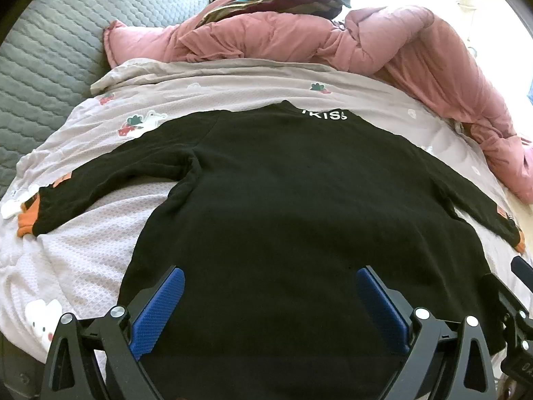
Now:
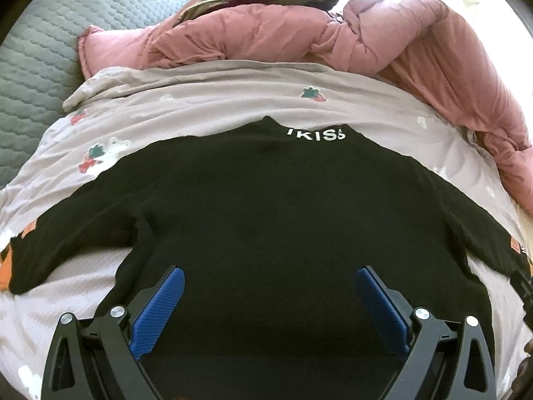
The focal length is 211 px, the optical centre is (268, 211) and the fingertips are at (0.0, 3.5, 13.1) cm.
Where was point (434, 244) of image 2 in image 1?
[422, 193]
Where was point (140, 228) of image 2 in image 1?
[192, 162]
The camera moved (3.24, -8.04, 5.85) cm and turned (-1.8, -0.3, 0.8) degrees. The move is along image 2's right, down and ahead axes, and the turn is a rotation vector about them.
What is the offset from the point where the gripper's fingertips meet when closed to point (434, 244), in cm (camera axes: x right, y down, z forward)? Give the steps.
Match in image 1: (422, 193)
Lens distortion: too large to triangulate
Estimated depth ≈ 19.6 cm
Right of the camera ≈ 20.3 cm
Down from the camera ≈ 4.0 cm
From the fingertips = (right, down, depth) − fingertips = (20.3, 4.0, 19.6) − (0.0, 3.5, 13.1) = (20.3, 0.5, 6.5) cm
Between the fingers? no
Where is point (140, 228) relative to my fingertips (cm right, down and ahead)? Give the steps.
Match in image 1: (192, 162)
Lens distortion: too large to triangulate
Estimated depth ≈ 17.2 cm
Right of the camera ≈ -12.0 cm
Down from the camera ≈ 1.6 cm
From the fingertips = (right, down, depth) − fingertips = (-12.0, 1.6, 17.2) − (0.0, 3.5, 13.1) = (-12.0, -1.9, 4.1) cm
Between the fingers? no
